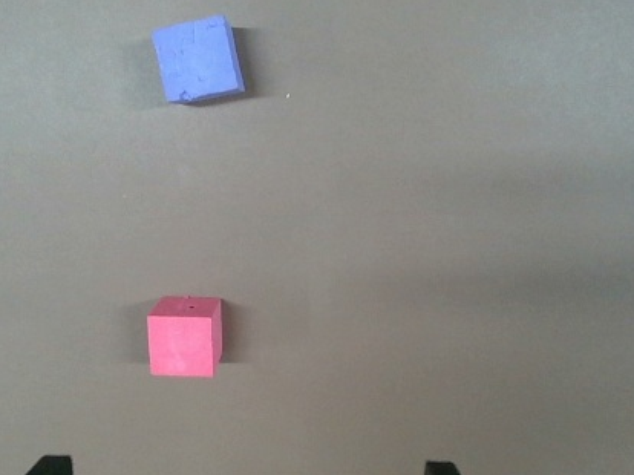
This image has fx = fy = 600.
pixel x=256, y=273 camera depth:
586 mm
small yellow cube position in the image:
Not in view
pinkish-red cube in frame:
Yes
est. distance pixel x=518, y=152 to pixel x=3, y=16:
491 mm
